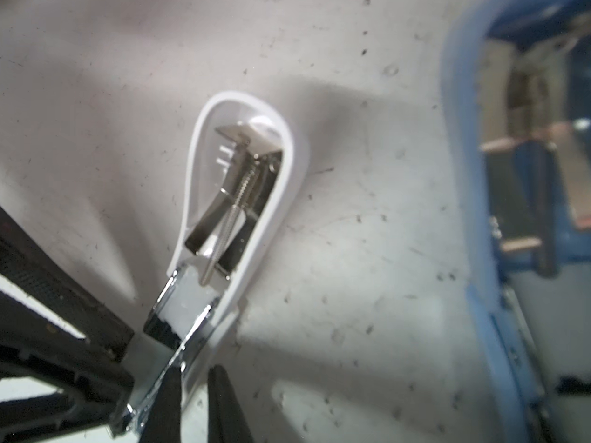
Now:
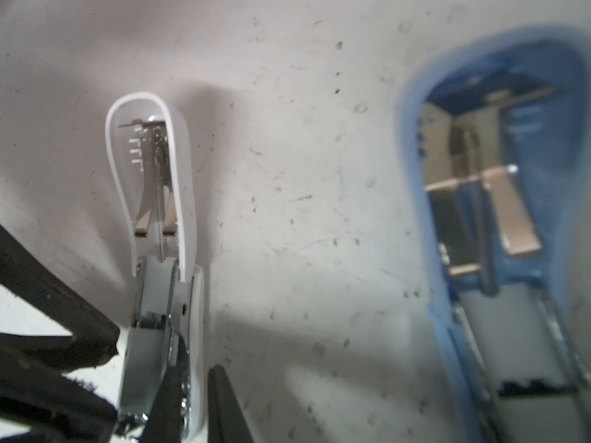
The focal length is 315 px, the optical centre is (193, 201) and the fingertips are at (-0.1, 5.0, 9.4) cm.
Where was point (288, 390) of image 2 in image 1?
[303, 380]
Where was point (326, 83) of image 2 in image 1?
[352, 44]
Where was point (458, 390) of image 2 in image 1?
[501, 384]
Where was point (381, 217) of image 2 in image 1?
[412, 191]
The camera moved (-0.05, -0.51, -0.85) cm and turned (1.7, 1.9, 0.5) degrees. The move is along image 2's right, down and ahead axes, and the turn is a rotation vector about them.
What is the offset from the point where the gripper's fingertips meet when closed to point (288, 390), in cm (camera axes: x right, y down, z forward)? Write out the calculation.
Match in image 1: (303, 380)
Lens distortion: small
Without the rotation = (303, 380) rotated by (-1.7, -1.9, -0.5) degrees = (295, 390)
Shift in x = 295 - 288 = 7 px, too small to triangulate
Estimated depth ≈ 10.1 cm
Right of the camera ≈ 3.1 cm
Down from the camera ≈ 5.7 cm
Offset = (right, down, depth) - fingertips = (3.1, 5.7, 10.1) - (-0.1, 5.0, 9.4) = (3.2, 0.7, 0.7) cm
Between the fingers? maybe
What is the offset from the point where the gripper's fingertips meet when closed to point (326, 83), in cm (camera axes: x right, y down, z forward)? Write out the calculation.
Match in image 1: (352, 44)
Lens distortion: small
Without the rotation = (352, 44) rotated by (-1.7, -1.9, -0.5) degrees = (336, 57)
Shift in y = 57 - 83 = -26 px
Pixels from centre = 57 - 201 = -144 px
Depth = (focal length · move down - pixels from centre · move ahead) / shift = (315 · (-0.51) - (-144) · (-0.85)) / (-26) = (-160.65 - 122.4) / (-26) = -283.05 / (-26) = 10.9 cm
Right of the camera ≈ 4.6 cm
Down from the camera ≈ -3.8 cm
Offset = (right, down, depth) - fingertips = (4.6, -3.8, 10.9) - (-0.1, 5.0, 9.4) = (4.7, -8.8, 1.5) cm
Between the fingers? no
